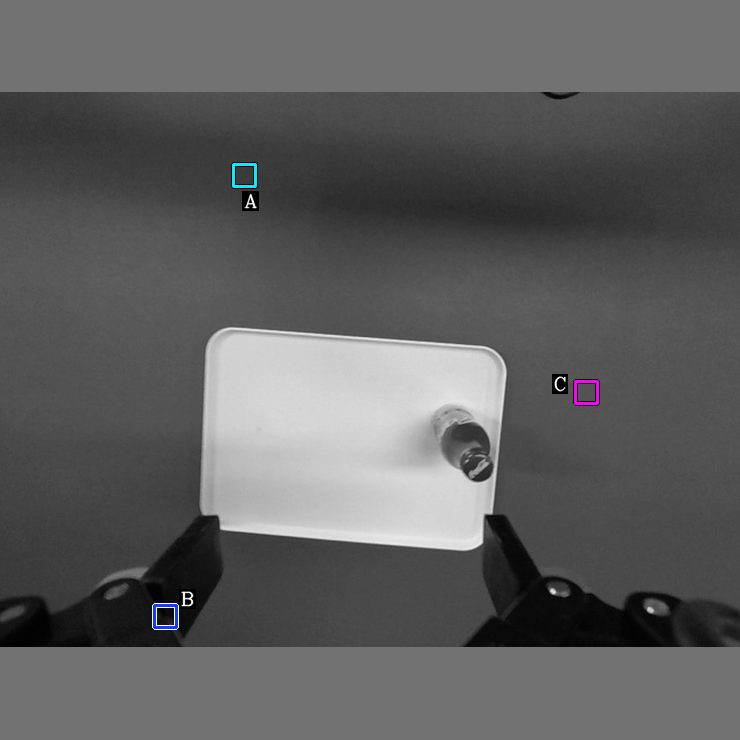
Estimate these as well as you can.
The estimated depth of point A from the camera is 55cm.
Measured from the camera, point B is 11cm away.
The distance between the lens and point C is 56cm.
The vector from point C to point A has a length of 51cm.
